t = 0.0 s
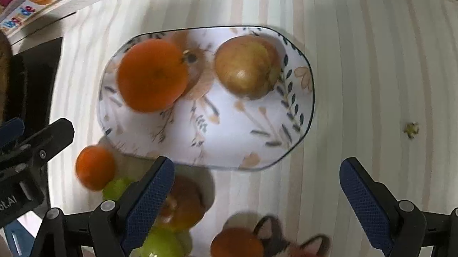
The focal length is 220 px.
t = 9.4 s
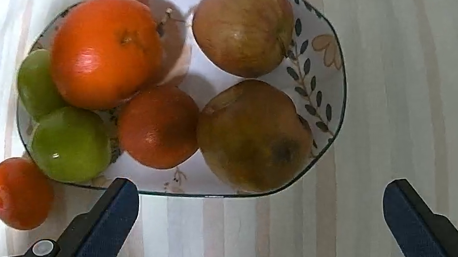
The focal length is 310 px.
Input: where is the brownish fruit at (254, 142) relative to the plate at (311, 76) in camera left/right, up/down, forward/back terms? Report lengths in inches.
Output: left: 1.6, down: 1.5, back: 2.4
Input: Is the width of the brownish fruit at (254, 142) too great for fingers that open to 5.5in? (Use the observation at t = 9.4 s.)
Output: nope
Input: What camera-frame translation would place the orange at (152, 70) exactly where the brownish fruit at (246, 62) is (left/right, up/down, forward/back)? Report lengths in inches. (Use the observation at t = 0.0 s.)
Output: right: 3.5, up: 0.2, forward: 0.0
